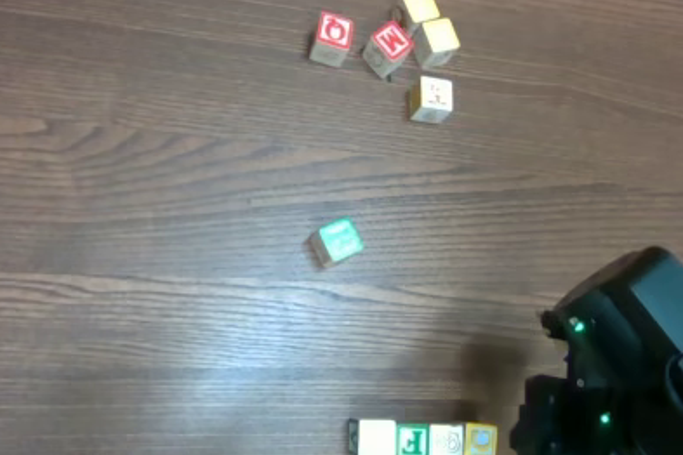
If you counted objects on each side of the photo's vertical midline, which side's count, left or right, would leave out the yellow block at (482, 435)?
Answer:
Left.
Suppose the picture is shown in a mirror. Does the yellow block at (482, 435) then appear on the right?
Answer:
No.
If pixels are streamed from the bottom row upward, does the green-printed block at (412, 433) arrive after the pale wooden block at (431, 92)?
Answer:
No.
